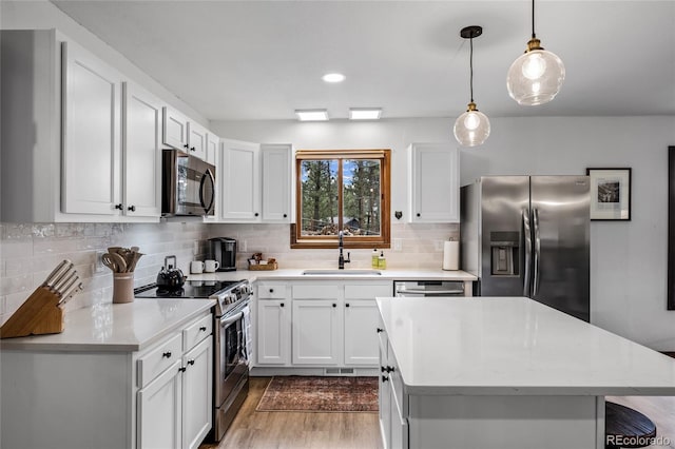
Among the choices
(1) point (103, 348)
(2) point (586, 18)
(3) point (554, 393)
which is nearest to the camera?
(3) point (554, 393)

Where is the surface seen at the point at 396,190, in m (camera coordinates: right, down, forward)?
(0.62, -0.36, 4.23)

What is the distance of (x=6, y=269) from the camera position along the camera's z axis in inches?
69.0

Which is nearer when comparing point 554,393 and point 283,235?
point 554,393

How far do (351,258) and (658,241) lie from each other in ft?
10.4

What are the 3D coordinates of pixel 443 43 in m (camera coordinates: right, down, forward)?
(0.65, -1.12, 2.47)

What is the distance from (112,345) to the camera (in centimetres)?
159

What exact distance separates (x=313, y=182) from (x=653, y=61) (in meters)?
3.01

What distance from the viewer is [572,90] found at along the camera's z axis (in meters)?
3.33

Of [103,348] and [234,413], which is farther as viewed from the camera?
[234,413]

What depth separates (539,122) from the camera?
4.18m

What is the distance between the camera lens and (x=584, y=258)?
337cm

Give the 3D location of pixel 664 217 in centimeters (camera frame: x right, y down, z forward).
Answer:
(339, -7, 414)

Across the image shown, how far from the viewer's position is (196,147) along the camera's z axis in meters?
3.12

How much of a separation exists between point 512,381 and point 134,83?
7.34 ft

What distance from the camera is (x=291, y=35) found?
2369 millimetres

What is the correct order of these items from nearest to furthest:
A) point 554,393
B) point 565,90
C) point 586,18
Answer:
point 554,393, point 586,18, point 565,90

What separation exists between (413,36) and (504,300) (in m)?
1.69

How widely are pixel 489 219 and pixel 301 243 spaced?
6.32ft

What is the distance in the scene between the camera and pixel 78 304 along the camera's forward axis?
7.22ft

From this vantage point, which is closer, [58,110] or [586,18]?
[58,110]

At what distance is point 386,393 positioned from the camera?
2.07 m

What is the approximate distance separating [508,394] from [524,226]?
2.49m
